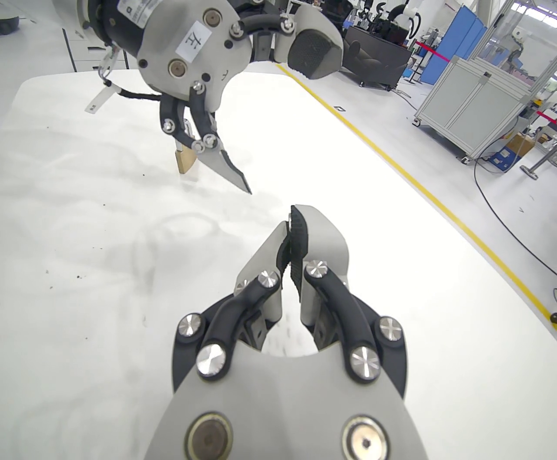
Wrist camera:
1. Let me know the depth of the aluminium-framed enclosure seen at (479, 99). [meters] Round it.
2.20
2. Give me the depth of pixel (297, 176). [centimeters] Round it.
32
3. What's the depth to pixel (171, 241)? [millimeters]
214
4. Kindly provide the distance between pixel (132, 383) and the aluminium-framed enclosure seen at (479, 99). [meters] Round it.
3.44
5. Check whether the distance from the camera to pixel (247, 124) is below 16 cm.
no
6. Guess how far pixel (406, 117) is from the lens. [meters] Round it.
3.02
